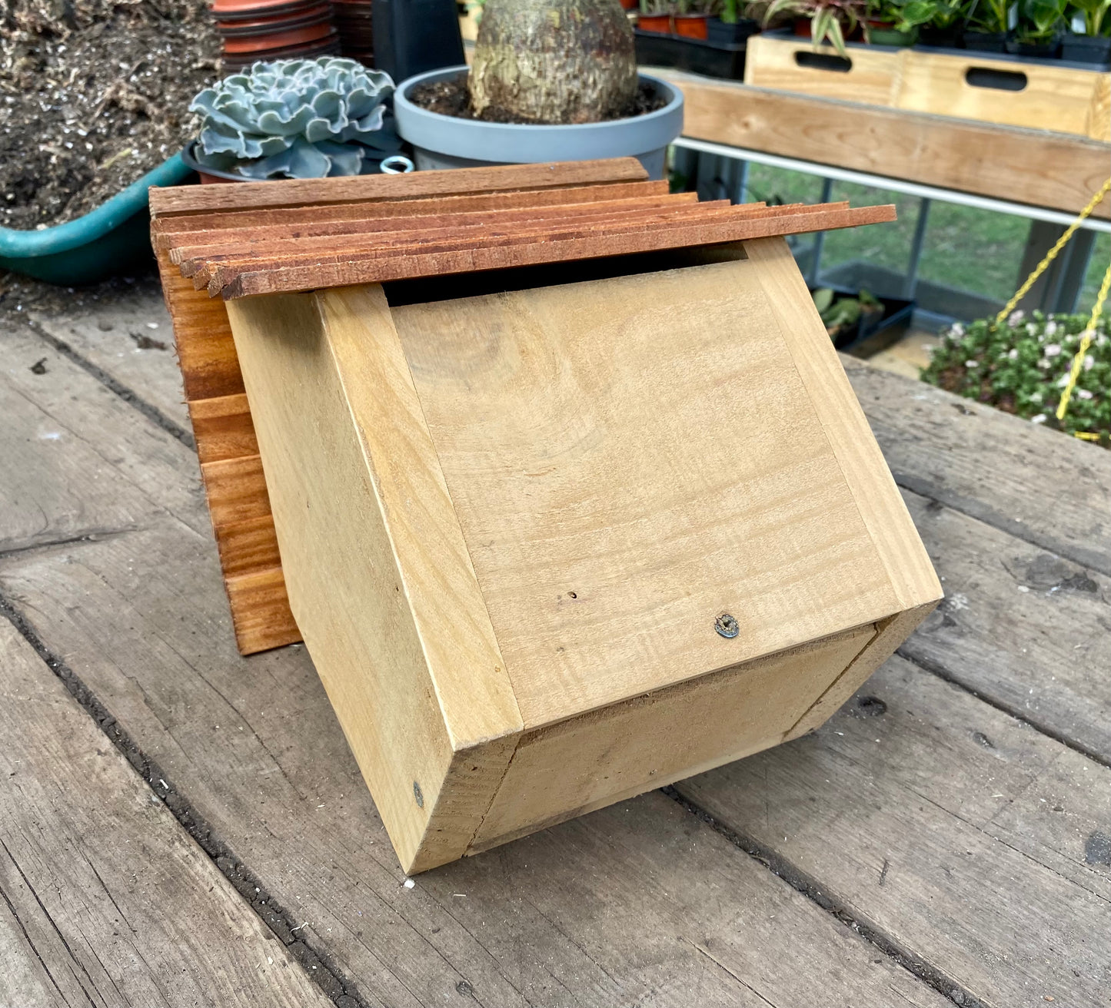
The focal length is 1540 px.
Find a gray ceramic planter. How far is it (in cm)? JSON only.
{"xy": [533, 137], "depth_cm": 117.6}
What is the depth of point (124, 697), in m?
0.941
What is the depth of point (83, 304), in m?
1.343
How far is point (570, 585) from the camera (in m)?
0.783
